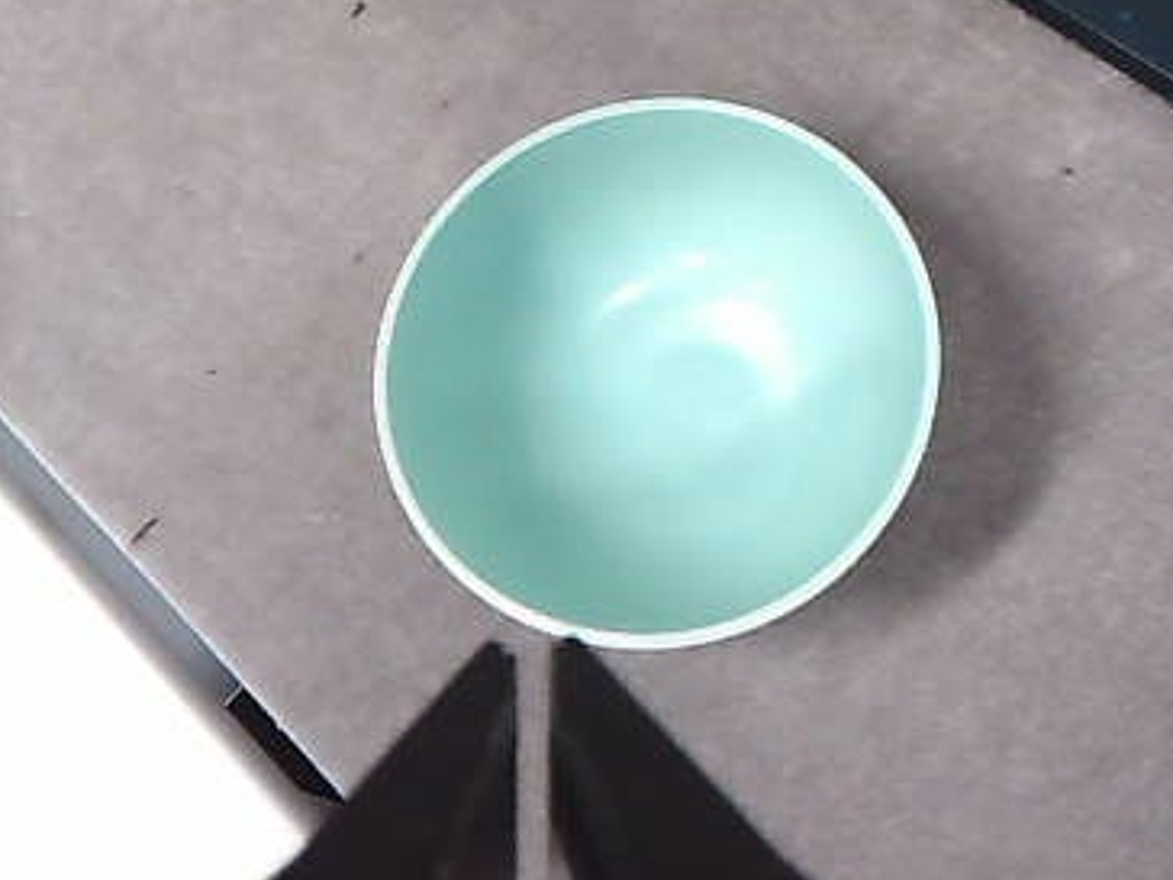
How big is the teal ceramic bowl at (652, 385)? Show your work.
Physical span ≈ 11.7 cm
Opposite edges: (375, 373), (936, 373)
Span in pixels = 936 − 375 = 561 px
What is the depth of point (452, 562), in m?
0.30
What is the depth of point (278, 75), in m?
0.42
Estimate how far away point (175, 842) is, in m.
0.35
